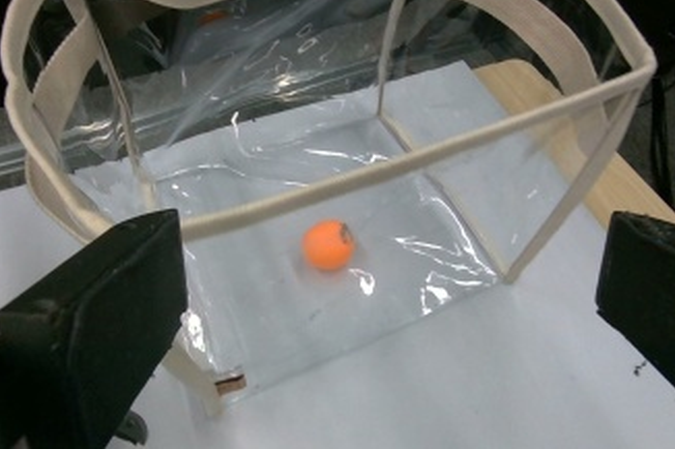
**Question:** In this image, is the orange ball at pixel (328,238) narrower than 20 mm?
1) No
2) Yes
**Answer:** 1) No

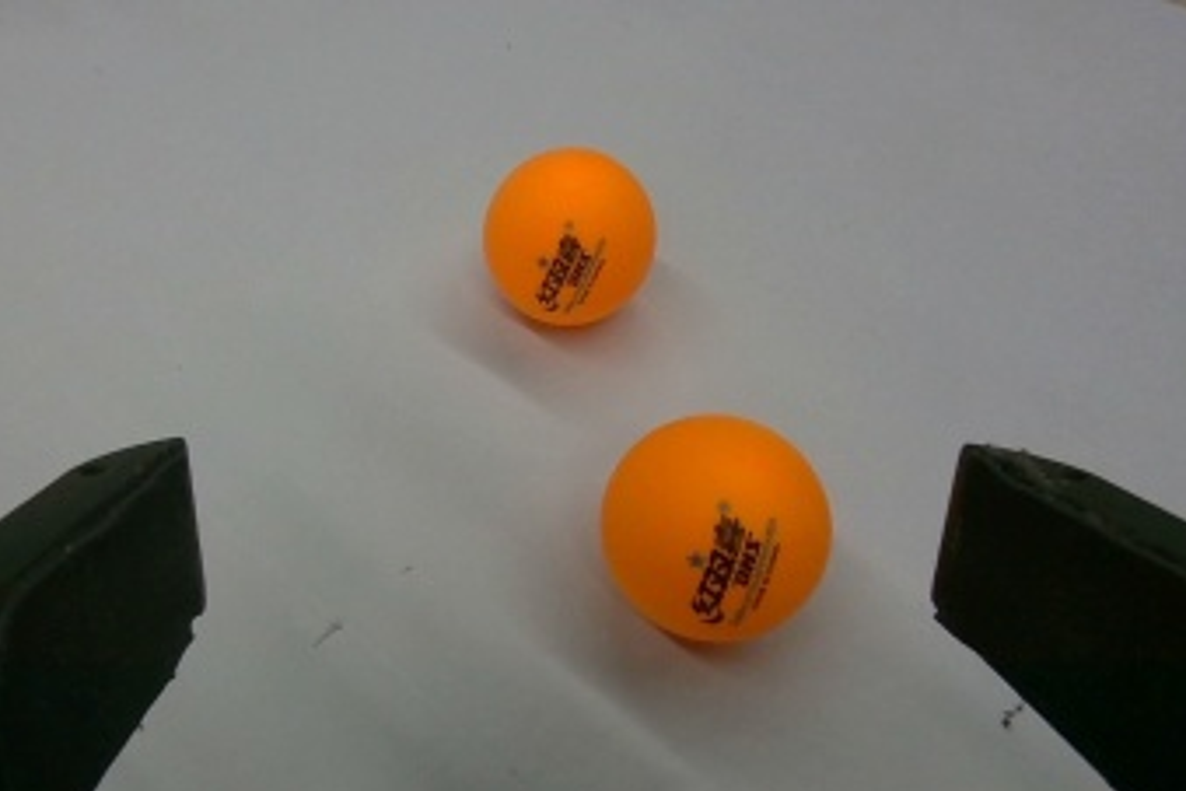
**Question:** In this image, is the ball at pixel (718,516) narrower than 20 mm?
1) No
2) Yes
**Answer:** 1) No

